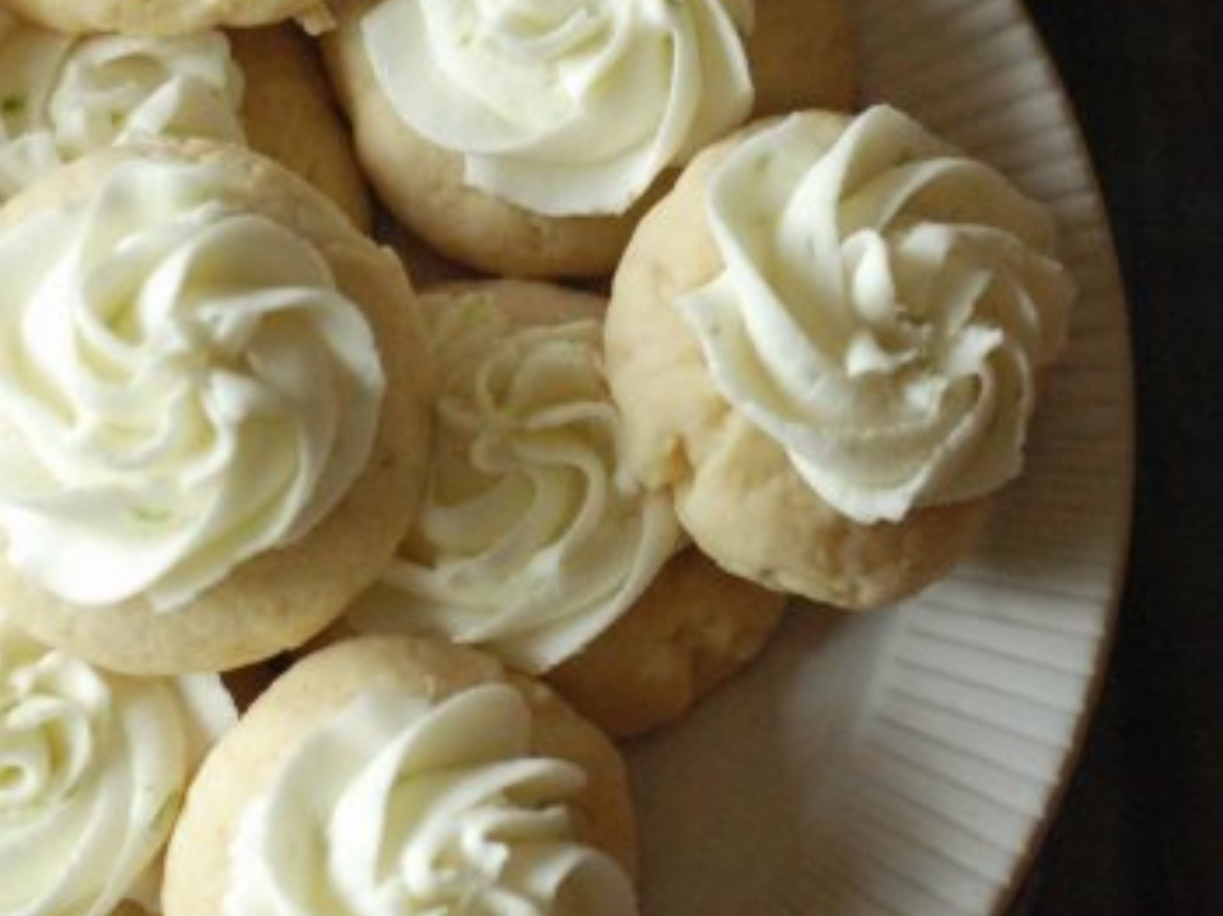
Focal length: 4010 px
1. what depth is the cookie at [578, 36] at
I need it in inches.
18.4in.
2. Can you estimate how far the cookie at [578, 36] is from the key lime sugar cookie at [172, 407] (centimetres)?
7.0cm.
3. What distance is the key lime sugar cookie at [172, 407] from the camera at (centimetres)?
43.1cm.
